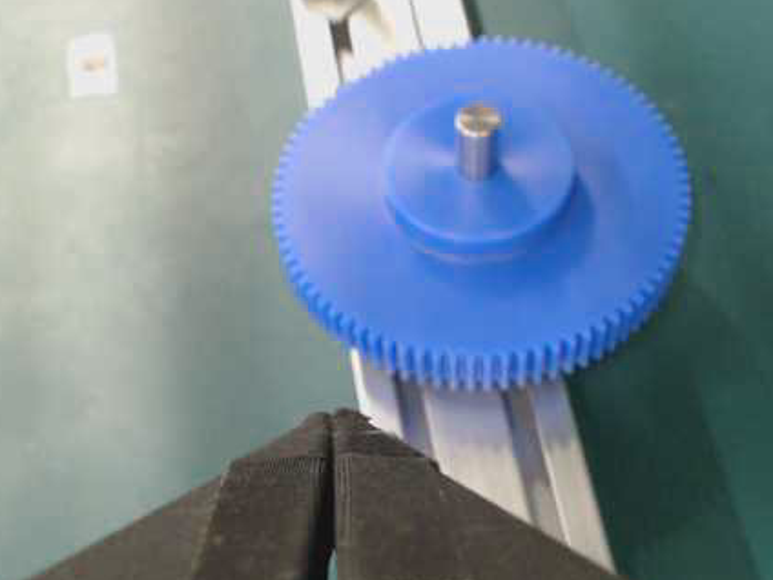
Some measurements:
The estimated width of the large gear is 11.4 centimetres.
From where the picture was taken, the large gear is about 31.7 centimetres away.
